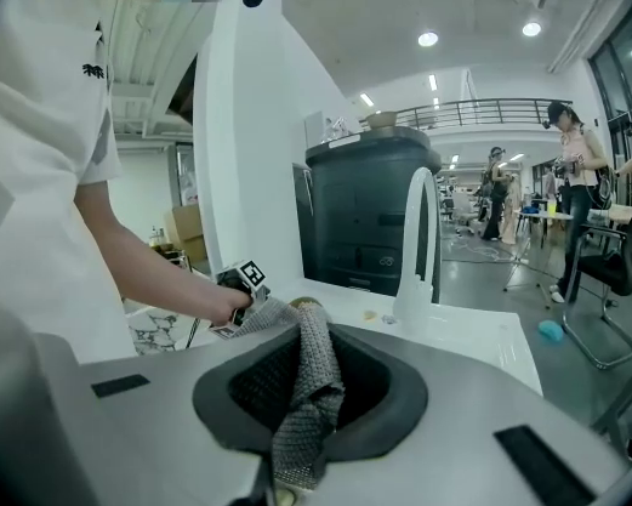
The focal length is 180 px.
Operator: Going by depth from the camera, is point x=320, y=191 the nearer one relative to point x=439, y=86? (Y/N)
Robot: Y
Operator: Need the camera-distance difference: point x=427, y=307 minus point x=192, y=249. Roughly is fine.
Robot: -37 inches
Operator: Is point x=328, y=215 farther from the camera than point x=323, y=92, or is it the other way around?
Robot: Point x=323, y=92
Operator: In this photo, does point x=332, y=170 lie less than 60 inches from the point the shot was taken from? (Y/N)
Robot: Y
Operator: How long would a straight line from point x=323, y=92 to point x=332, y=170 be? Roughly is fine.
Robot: 92 inches
